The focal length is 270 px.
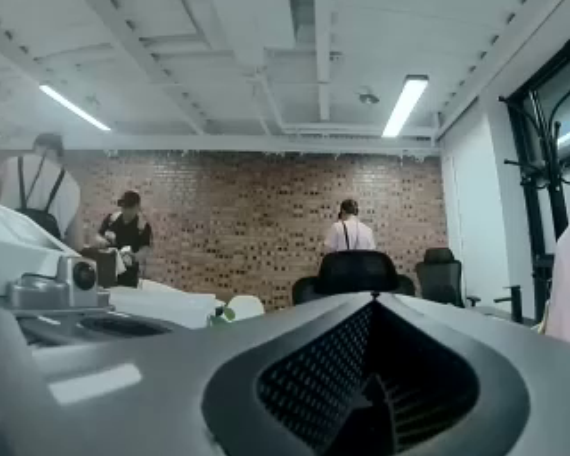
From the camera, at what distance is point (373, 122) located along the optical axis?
3054mm

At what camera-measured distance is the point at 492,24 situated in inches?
49.34

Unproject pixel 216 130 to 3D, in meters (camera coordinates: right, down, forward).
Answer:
(-1.009, -1.306, 3.739)

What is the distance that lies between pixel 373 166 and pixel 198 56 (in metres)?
2.425

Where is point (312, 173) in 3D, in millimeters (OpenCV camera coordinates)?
(339, -698, 3467)

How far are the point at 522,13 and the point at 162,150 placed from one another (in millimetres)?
4464

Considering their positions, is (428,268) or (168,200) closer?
(428,268)

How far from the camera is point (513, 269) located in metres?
1.748

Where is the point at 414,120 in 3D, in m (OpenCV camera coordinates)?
(1.598, -1.360, 2.936)

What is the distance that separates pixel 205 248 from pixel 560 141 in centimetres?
401.6

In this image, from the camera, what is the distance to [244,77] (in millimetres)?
2112

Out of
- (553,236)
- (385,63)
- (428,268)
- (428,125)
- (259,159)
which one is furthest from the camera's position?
(259,159)

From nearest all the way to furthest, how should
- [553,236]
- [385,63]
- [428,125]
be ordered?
[553,236] < [385,63] < [428,125]

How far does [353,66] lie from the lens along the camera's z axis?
7.198 feet

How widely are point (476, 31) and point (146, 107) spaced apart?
397.8cm

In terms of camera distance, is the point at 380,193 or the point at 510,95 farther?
the point at 380,193

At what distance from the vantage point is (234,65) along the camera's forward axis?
2418 millimetres

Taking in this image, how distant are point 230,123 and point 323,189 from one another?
1601mm

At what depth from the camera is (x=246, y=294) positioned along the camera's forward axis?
11.542ft

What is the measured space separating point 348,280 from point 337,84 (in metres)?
2.262

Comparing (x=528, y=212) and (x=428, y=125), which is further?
(x=428, y=125)

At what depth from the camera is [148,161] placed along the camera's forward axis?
3.843 m

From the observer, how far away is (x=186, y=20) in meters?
1.853
